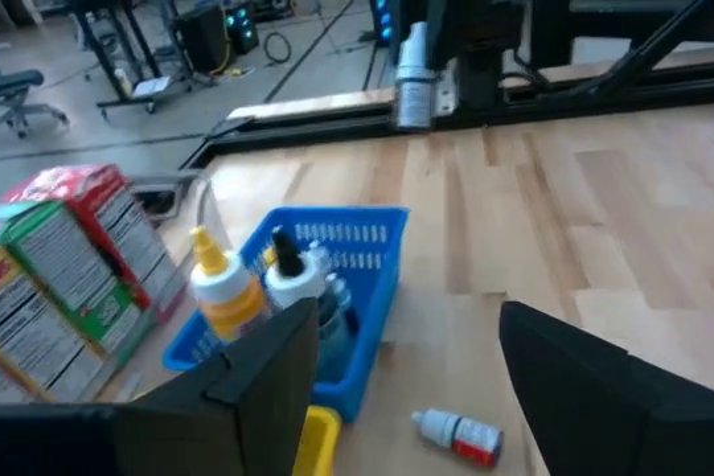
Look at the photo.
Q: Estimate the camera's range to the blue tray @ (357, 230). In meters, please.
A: 0.327 m
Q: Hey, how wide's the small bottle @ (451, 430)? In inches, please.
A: 0.7 in
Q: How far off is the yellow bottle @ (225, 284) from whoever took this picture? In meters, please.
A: 0.221 m
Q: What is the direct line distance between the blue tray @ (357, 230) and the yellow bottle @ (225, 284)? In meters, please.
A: 0.128 m
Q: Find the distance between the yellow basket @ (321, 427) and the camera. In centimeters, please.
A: 19.3 cm
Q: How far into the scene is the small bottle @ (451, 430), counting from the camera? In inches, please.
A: 8.6 in
